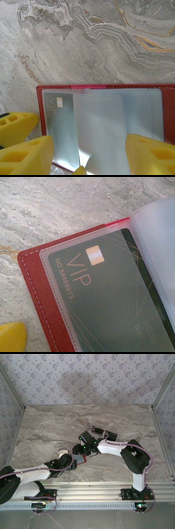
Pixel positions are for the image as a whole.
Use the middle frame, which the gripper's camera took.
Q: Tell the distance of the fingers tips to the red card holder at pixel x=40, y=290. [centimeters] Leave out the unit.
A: 4.7
